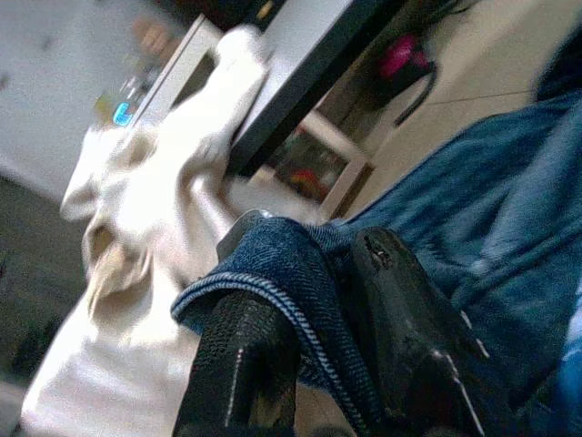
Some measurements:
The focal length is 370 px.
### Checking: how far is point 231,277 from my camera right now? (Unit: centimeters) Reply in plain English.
The camera sees point 231,277 at a depth of 7 centimeters.

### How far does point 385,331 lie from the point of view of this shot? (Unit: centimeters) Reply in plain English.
Measured from the camera, point 385,331 is 6 centimeters away.

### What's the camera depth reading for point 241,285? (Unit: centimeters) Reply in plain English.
From the lens, point 241,285 is about 7 centimeters away.

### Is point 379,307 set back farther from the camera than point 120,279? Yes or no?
no

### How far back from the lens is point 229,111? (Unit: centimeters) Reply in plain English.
From where the picture was taken, point 229,111 is about 32 centimeters away.

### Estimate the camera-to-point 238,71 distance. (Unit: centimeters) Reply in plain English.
From the lens, point 238,71 is about 37 centimeters away.

